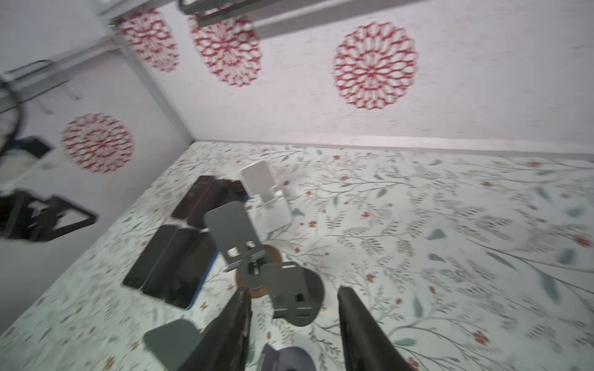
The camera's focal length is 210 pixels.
### Relative to the hand, does the white plastic stand near [273, 214] fall on the left or right?
Left.

### Give me the depth of the white plastic stand near [273, 214]. Give it in cm. Roughly is fine.
About 47 cm.

